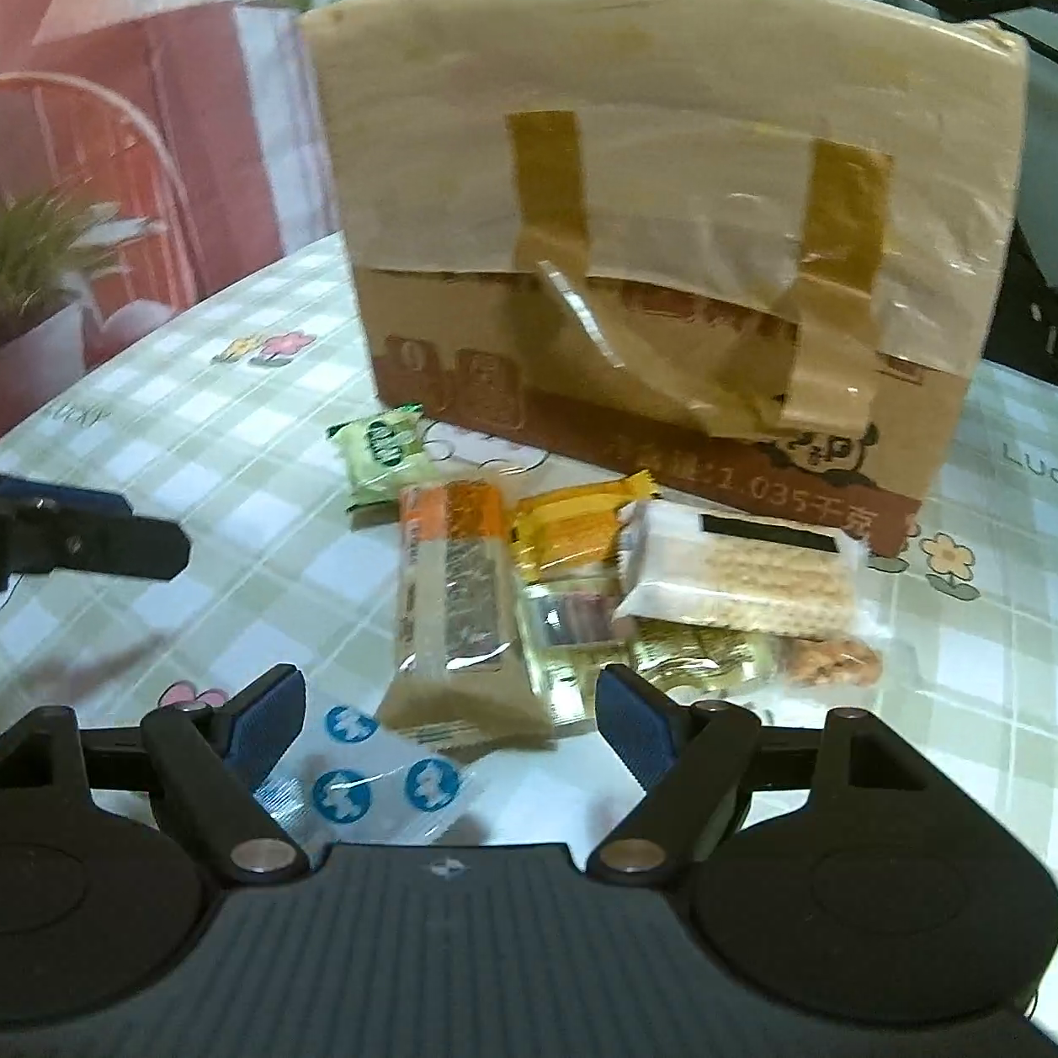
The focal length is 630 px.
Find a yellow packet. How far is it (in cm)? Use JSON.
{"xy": [566, 528], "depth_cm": 24.9}
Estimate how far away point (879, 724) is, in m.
0.073
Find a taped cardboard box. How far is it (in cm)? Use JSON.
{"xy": [693, 227], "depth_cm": 18.9}
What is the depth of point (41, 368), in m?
0.484
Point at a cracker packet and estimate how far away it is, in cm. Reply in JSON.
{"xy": [384, 455], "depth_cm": 29.5}
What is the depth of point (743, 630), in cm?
19.7
